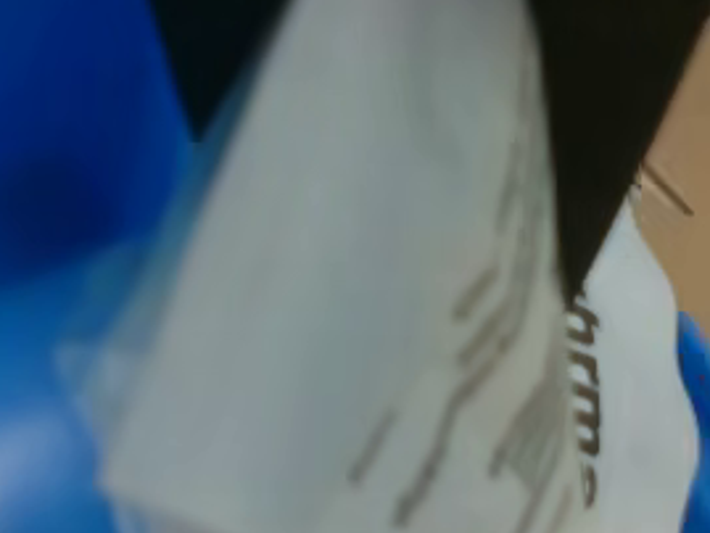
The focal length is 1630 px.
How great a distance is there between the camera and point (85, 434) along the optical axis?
0.316 meters

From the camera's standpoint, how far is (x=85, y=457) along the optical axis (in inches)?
12.34

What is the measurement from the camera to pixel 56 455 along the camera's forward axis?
1.021ft

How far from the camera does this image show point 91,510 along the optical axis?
0.307 m

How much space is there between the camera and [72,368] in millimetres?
322

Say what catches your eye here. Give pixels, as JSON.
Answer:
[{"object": "flat white sachet", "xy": [426, 436]}]

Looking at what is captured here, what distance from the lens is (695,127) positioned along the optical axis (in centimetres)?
46.5

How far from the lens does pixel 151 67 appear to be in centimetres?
30.0
